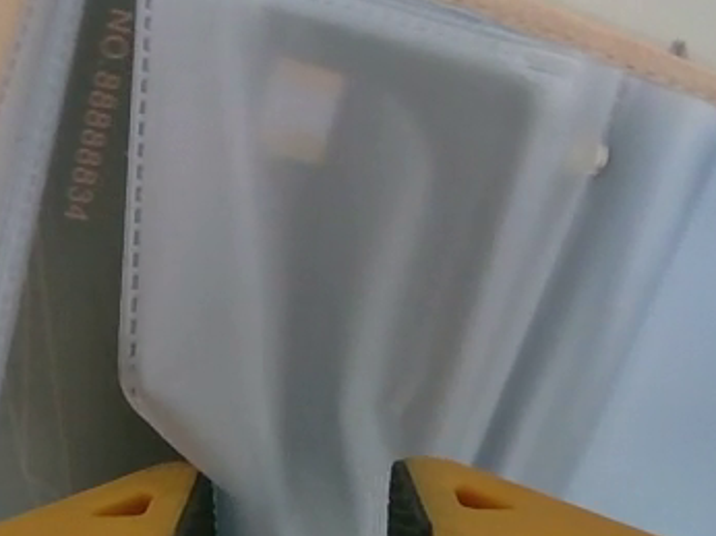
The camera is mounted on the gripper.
Pulling a string tight with the dark credit card at (79, 249) as the anchor and the greyish card at (421, 166) as the far end, which way does it stretch in the image, right or left?
a: left
b: right
b

Trading the positions of the dark credit card at (79, 249) and the greyish card at (421, 166), which of them, the dark credit card at (79, 249) or the greyish card at (421, 166), moves to the right?
a: the greyish card
b: the dark credit card
b

